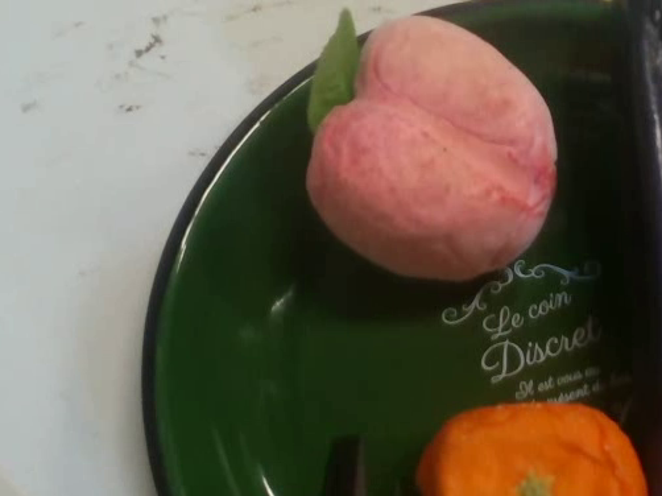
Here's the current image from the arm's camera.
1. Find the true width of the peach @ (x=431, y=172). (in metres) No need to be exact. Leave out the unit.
0.06
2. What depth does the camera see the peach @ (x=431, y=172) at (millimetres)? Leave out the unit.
207
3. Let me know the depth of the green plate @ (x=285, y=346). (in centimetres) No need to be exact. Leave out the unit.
25
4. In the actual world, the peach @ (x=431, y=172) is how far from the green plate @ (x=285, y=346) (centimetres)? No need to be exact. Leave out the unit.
8
